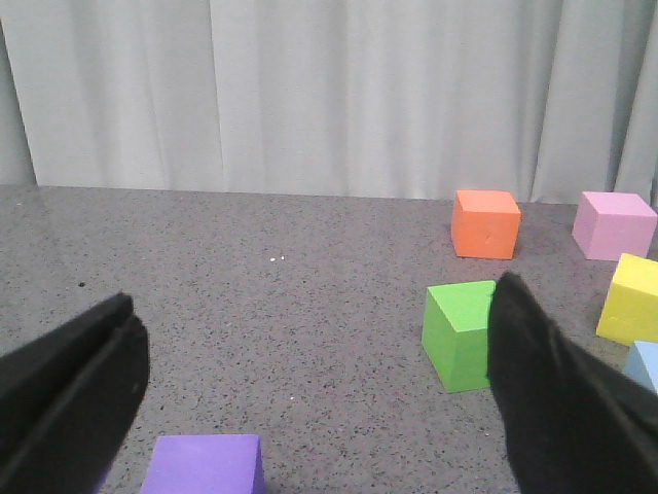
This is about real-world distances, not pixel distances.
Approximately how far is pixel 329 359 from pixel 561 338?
373mm

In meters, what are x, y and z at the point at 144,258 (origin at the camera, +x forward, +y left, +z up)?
(0.587, 0.215, -0.040)

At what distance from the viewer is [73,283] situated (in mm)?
542

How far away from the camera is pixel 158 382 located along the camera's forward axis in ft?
1.36

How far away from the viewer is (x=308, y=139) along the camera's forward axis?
27.92 inches

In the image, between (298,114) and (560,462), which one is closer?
(560,462)

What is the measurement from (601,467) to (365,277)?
48.5 cm

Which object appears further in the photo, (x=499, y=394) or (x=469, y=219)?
(x=469, y=219)

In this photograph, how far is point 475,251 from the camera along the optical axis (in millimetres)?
584

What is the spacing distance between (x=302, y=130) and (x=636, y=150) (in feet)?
1.46

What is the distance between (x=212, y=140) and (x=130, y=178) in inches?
5.79

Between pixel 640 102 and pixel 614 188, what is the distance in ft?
0.41

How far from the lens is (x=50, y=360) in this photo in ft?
0.23

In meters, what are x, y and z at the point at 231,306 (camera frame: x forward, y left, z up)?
(0.505, 0.098, -0.082)

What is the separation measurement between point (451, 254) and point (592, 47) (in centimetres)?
30.4

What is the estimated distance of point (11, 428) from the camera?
0.06 metres

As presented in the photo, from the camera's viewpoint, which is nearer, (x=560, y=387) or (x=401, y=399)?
(x=560, y=387)

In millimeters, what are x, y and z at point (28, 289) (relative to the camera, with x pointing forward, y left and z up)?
(533, 316, -69)

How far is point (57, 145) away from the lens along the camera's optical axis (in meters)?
0.74

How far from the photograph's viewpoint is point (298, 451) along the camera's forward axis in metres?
0.36

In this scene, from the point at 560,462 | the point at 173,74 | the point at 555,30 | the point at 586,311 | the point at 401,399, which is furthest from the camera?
the point at 173,74

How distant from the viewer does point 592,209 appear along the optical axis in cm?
57.6

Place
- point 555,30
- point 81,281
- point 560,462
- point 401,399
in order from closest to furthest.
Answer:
point 560,462
point 401,399
point 81,281
point 555,30
